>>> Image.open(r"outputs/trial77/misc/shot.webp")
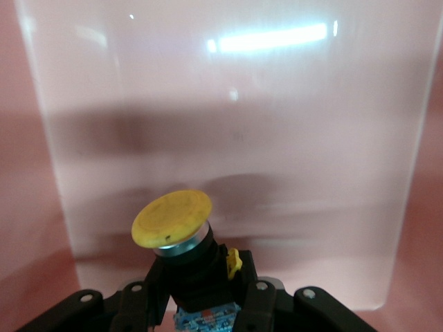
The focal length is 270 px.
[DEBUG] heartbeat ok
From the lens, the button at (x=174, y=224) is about 0.12 m away.
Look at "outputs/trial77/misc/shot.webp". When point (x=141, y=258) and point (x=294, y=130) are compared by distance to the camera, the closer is point (x=294, y=130).
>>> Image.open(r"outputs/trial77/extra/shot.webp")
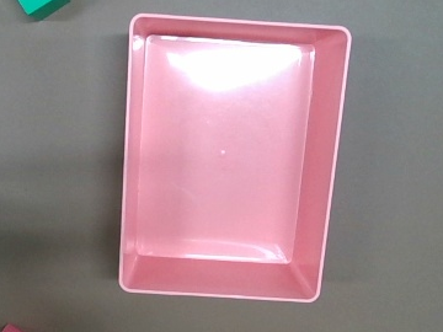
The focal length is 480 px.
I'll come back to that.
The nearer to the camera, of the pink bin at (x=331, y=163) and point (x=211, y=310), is the pink bin at (x=331, y=163).
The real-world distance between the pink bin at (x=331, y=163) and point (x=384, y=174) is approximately 0.14 m.
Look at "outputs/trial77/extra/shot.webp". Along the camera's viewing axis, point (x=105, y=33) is 0.60 m out.
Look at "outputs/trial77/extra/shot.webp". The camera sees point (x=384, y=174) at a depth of 0.67 m.
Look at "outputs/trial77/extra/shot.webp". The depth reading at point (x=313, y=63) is 0.63 m.
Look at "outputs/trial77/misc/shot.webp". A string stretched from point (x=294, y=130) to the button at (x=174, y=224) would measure 0.09 m.
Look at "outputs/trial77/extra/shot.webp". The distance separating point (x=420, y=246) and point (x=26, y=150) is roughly 0.56 m.
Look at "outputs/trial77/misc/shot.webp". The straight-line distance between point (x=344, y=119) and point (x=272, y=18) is 0.07 m.
